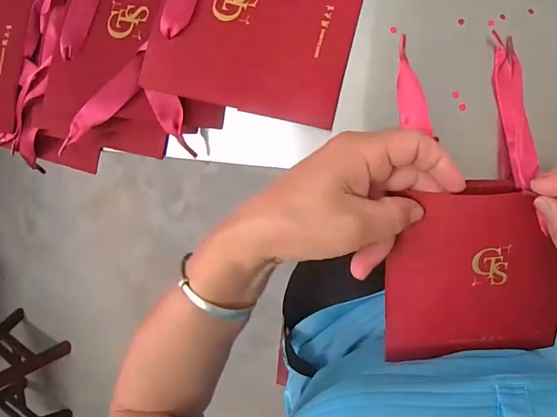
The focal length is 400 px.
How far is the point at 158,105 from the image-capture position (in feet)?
0.894

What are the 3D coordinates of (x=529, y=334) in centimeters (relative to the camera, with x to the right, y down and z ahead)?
(18.6, 10.2, 25.3)

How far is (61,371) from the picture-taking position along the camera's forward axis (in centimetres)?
138.5

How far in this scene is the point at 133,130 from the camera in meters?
0.290

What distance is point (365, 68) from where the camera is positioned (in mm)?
275

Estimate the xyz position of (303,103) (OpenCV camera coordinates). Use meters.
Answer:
(0.015, -0.072, 0.270)

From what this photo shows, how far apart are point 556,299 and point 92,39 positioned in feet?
1.299

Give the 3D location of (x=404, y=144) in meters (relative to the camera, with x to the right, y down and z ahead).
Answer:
(0.070, -0.036, 0.216)

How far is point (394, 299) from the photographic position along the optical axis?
0.892 feet

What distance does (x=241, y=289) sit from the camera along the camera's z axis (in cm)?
25.1

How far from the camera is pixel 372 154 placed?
0.701ft

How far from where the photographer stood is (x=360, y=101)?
27.7 centimetres

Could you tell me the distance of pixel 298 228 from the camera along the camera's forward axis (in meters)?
0.214

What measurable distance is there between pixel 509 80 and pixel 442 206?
108 mm
